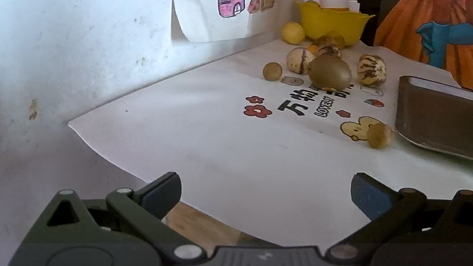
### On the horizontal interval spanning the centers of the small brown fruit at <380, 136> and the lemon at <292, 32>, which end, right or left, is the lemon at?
left

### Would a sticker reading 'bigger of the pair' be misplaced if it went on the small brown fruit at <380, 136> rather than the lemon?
yes

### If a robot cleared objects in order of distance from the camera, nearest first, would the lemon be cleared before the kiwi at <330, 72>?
no

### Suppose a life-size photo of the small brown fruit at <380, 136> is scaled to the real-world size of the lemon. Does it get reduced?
no

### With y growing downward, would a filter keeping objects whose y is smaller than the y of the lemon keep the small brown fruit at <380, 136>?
no

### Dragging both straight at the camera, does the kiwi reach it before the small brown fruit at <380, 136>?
no

